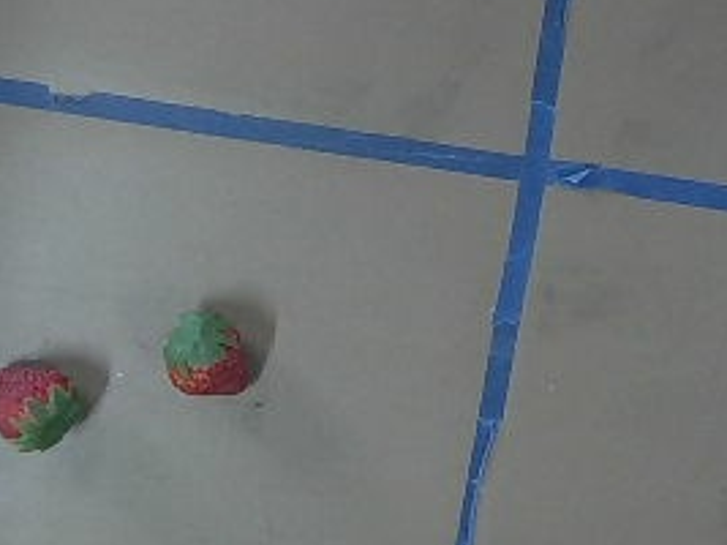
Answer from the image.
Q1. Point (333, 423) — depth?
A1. 510 mm

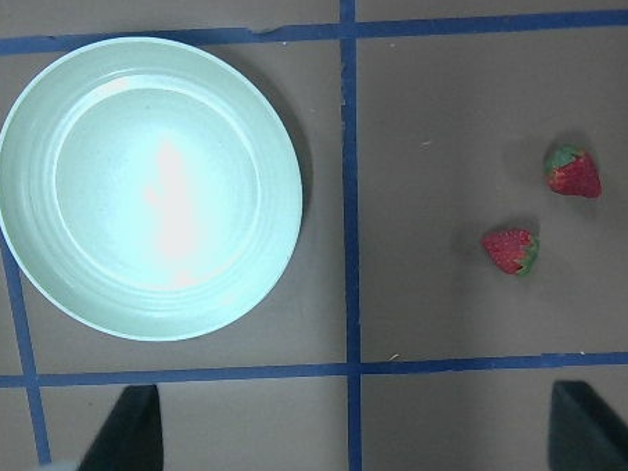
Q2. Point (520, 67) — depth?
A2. 419 mm

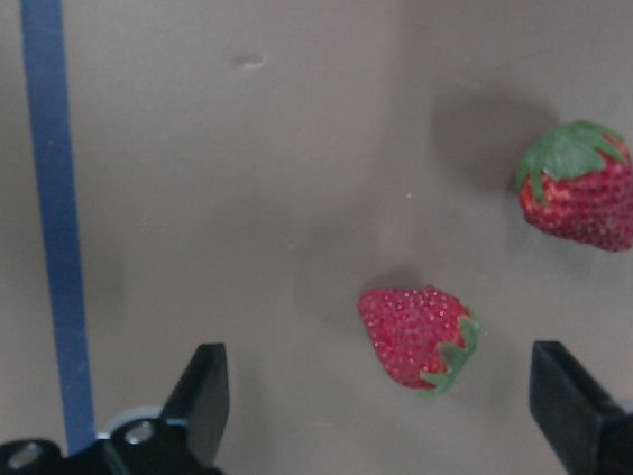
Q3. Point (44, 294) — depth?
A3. 161 mm

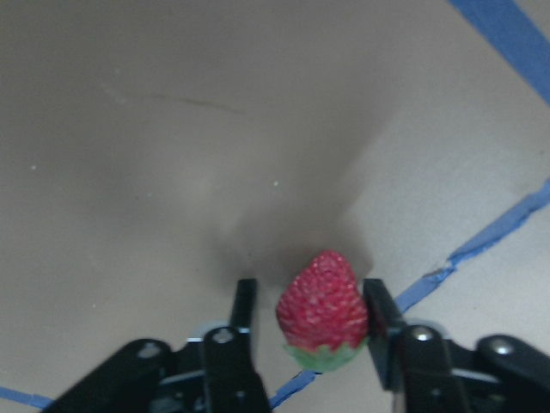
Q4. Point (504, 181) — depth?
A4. 130 mm

